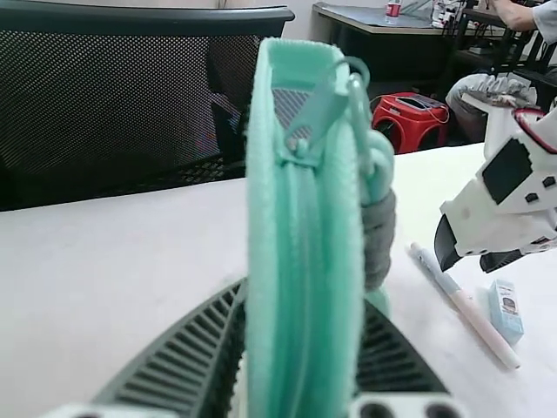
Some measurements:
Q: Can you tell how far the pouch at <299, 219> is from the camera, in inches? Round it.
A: 4
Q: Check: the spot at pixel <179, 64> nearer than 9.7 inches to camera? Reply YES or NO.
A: NO
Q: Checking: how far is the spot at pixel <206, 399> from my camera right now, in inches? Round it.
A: 4
